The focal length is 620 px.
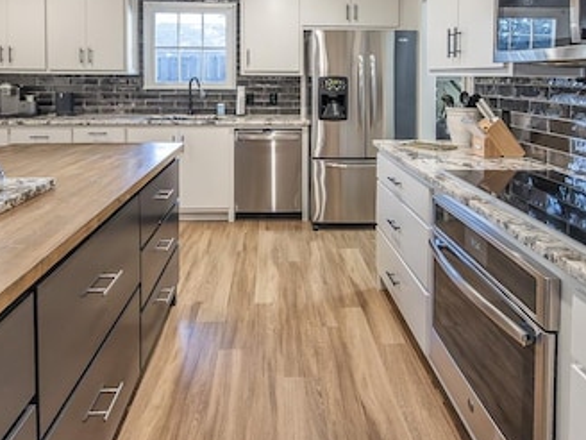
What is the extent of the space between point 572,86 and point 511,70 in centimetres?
23

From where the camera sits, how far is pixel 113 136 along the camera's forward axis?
17.0ft

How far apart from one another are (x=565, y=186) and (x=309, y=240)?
2.87 m

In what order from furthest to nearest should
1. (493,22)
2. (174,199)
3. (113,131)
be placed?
(113,131) → (174,199) → (493,22)

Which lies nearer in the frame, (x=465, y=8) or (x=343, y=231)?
(x=465, y=8)

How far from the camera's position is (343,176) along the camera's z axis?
5.21m

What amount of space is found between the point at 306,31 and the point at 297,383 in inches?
140

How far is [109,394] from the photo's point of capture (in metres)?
1.87

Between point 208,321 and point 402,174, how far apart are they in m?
1.21

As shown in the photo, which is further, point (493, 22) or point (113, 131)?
point (113, 131)

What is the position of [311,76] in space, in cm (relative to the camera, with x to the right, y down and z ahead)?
(15, -120, 516)

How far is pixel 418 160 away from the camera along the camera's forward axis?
276 cm

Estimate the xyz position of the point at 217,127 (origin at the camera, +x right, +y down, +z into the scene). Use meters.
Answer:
(-0.66, -0.80, 5.30)

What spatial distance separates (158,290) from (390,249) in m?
1.23

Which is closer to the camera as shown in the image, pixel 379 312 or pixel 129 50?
pixel 379 312

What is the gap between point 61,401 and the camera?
1.42 m

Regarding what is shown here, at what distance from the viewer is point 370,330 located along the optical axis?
10.2 feet

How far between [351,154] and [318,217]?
0.58 metres

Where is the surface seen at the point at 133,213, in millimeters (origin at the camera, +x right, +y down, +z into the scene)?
(-570, -23, 2184)

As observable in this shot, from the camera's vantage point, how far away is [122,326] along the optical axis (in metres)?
2.04

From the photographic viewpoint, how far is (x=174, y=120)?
207 inches

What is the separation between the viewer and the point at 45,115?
560cm

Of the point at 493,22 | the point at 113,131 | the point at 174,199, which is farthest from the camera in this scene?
the point at 113,131
